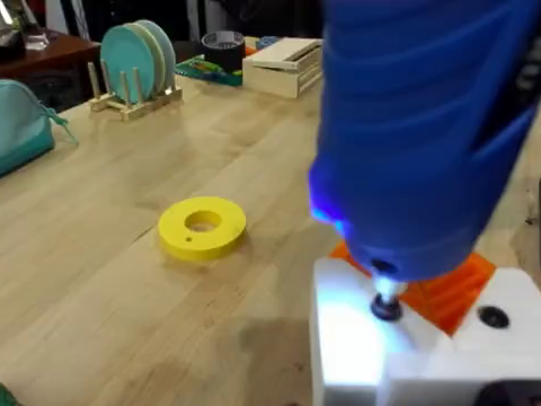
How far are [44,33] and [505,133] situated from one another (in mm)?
1605

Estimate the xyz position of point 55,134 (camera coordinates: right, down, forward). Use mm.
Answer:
(-307, -98, 612)

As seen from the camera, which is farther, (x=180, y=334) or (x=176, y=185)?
(x=176, y=185)

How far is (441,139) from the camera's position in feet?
0.30

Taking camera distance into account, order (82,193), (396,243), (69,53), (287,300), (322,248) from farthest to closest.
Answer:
(69,53), (82,193), (322,248), (287,300), (396,243)

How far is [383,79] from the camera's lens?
0.09 metres

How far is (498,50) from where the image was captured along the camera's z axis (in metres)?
0.08

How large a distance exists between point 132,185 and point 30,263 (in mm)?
146

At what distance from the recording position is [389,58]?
8.9cm

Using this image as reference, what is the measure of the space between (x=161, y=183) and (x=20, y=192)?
6.17 inches

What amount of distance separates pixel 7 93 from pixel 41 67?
0.80m

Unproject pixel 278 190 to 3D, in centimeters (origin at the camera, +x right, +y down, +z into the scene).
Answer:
(1.1, -1.6, 50.5)

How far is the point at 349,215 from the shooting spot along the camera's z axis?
0.385ft

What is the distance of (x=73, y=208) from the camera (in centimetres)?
47.1

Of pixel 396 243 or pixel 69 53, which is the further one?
pixel 69 53

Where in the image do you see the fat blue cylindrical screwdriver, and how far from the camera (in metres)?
[435, 135], 0.093 metres

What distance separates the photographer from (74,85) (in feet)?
4.74

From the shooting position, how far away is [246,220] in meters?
0.46
